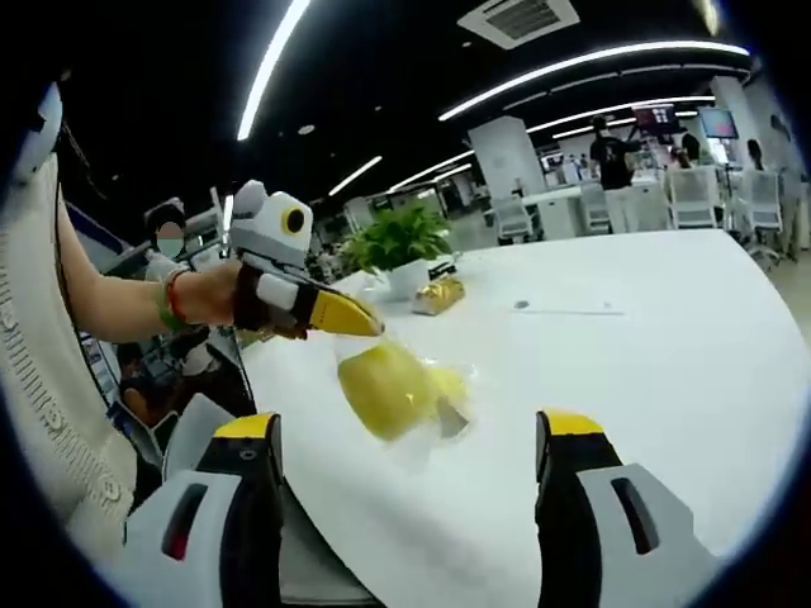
> If two balls were rolled at equal speed straight from the camera, one to the green plant and one to the yellow silicone block at [393, 392], which object would be hit later, the yellow silicone block at [393, 392] or the green plant?
A: the yellow silicone block
B: the green plant
B
> Moving the green plant and the yellow silicone block at [393, 392] only sideways so that one eclipses the other as seen from the camera, which does the eclipsing, the yellow silicone block at [393, 392] or the green plant?
A: the green plant
B: the yellow silicone block
B
> Could the robot's hand more easily wrap fully around the yellow silicone block at [393, 392] than around the green plant?
A: no
B: yes
B
